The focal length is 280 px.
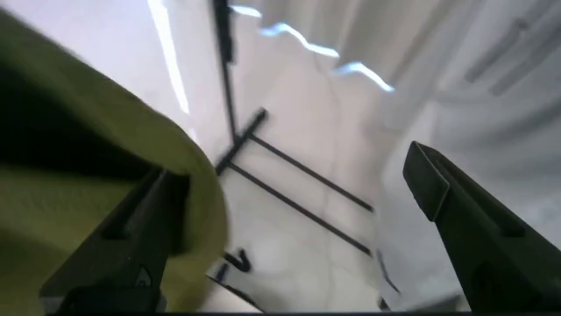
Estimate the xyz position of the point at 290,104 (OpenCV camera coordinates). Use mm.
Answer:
(53, -231, 1227)

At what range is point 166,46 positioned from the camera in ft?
4.255

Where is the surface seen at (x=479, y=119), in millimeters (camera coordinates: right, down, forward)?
(280, -52, 388)

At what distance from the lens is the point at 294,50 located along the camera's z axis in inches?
53.21

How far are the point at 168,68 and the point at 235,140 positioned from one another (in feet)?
1.672

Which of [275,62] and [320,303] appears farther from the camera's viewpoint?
[275,62]

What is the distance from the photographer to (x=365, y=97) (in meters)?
1.268

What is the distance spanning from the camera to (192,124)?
1147 mm

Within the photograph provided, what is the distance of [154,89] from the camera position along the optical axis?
1.198 m

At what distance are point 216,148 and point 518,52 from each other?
37.24 inches

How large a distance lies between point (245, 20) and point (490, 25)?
1.246 meters

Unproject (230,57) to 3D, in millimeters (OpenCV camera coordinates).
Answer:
(-115, -239, 677)

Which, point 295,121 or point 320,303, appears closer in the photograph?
point 320,303

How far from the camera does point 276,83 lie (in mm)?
1267

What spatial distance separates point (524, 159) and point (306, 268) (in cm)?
75.1

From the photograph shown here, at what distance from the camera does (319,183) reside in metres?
1.084

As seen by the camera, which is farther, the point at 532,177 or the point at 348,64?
the point at 348,64

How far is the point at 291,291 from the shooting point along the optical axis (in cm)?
91.9

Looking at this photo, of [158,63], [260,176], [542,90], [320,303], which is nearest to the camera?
[542,90]

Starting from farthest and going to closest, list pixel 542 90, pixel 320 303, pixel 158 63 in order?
pixel 158 63
pixel 320 303
pixel 542 90

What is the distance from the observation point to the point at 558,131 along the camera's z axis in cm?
29.2

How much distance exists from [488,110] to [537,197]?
123mm

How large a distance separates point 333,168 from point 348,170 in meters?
0.060
